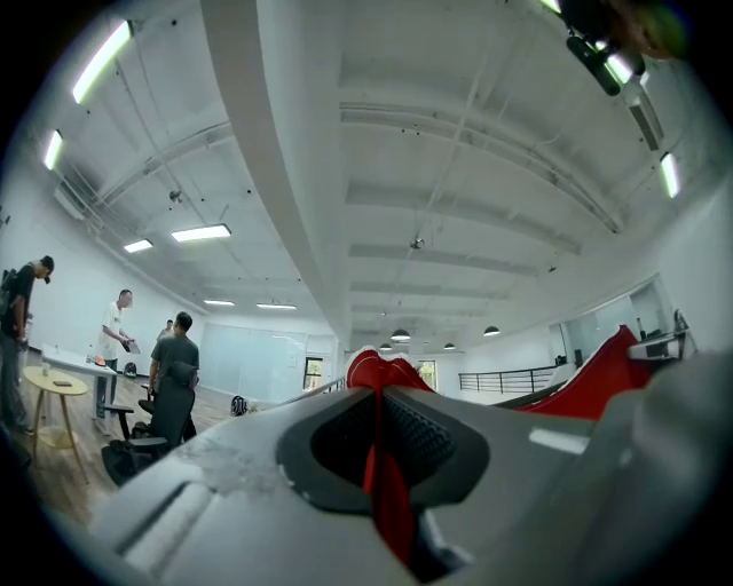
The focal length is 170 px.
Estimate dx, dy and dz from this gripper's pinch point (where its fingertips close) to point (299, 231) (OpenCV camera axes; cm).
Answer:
(-50.7, -52.0, 99.4)

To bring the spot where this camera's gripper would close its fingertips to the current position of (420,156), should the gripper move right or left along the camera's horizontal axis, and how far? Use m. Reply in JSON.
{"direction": "right", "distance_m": 0.612}

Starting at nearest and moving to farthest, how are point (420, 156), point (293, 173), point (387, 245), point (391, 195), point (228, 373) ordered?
point (293, 173) → point (420, 156) → point (391, 195) → point (387, 245) → point (228, 373)

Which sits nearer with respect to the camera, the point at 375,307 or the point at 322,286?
the point at 322,286

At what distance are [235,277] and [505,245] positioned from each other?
7.368 m

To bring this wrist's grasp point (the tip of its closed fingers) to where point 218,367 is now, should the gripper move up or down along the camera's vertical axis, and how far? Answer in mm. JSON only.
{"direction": "down", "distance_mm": 2249}

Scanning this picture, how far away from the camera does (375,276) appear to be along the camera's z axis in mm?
4538

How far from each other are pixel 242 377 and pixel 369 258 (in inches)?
211.75

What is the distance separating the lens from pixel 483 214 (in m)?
2.498

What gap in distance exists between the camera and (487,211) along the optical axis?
2.416 meters

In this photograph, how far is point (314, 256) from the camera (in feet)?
4.578

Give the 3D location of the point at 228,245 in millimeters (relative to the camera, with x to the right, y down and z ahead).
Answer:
(-3363, -1259, 3293)

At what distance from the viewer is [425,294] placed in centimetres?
498.1

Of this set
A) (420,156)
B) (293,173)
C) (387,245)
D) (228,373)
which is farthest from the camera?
(228,373)

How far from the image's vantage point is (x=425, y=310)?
6007 mm

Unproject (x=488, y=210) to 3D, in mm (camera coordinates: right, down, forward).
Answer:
(1964, -1499, 2397)

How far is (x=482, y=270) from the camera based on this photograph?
407.1 cm

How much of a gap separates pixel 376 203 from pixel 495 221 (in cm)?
208.4

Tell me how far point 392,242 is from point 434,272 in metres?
1.581

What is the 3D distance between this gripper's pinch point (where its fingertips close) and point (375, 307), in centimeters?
580.7

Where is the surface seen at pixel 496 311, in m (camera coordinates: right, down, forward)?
(4.729, 0.494, 5.722)

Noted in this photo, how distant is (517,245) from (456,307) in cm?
309.8

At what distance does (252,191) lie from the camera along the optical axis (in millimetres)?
2208

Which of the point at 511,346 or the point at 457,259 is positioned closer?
the point at 457,259

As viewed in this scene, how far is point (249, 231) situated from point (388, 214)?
2.837 m

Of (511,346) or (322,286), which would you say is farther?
(511,346)

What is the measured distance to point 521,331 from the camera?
4.685 metres
